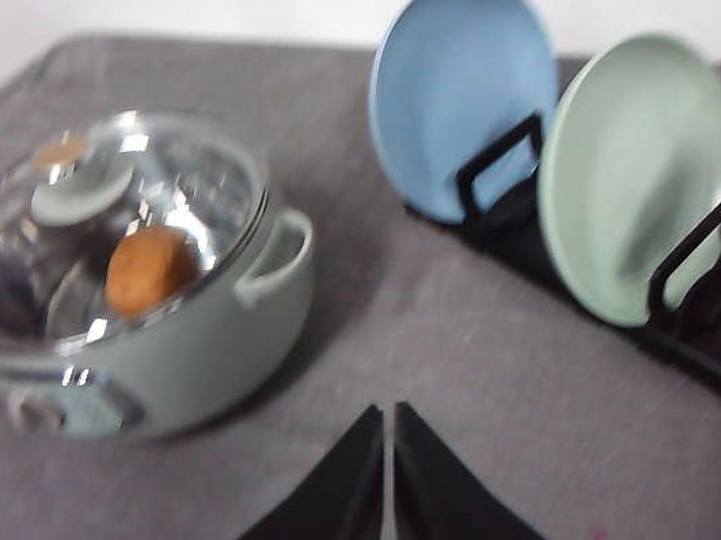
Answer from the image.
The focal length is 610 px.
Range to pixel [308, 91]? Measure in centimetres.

77.9

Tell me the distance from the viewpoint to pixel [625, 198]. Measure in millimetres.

440

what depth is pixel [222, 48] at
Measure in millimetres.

907

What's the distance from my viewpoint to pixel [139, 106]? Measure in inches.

32.7

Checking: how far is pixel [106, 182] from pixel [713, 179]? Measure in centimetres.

43.7

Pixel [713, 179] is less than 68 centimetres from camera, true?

yes

